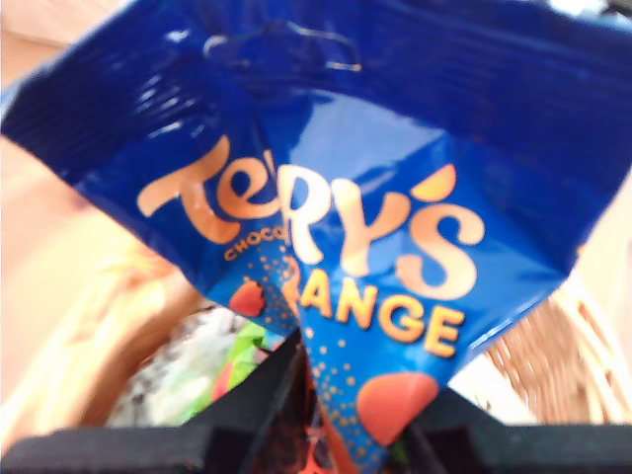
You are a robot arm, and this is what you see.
Let me check the distance from the dark blue bag at (327, 197) to the surface at (290, 355). -> Approximately 4.7 centimeters.
Find the distance between the dark blue bag at (327, 197) and the camera. -> Approximately 7.9 centimeters.
From the camera, how far is the surface at (360, 283)? -> Approximately 8.0 centimeters.
Depth difference? the surface at (290, 355) vs. the surface at (455, 123). -> Approximately 3.7 centimeters.
Tell me how far into the scene the surface at (529, 92) sits, measured from the camera. -> Approximately 6.3 centimeters.
For this image, determine the depth of the surface at (441, 228). -> Approximately 7.7 centimeters.
